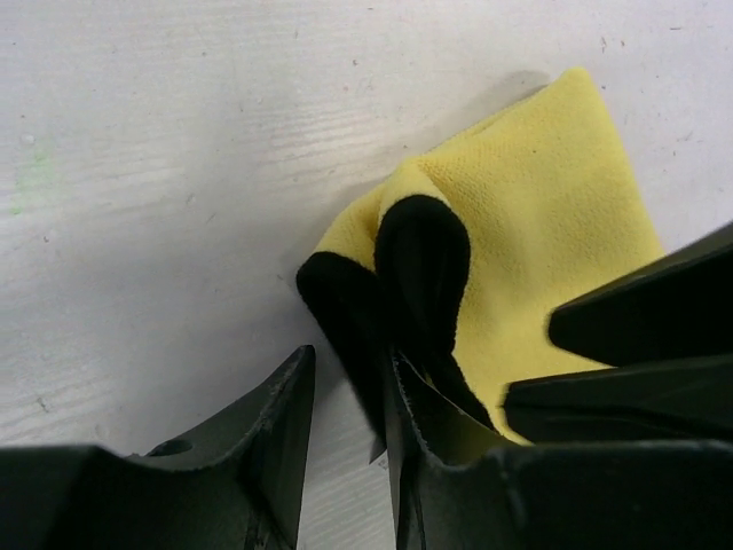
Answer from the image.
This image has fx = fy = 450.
From the jaws, the towel at pixel column 447, row 268 is off to the right as seen in the photo.
To sit at the horizontal centre of the frame, the yellow cloth at pixel column 538, row 183 should move left.
The towel at pixel column 447, row 268 is the target; the vertical direction the yellow cloth at pixel column 538, row 183 needs to travel in the image is down.
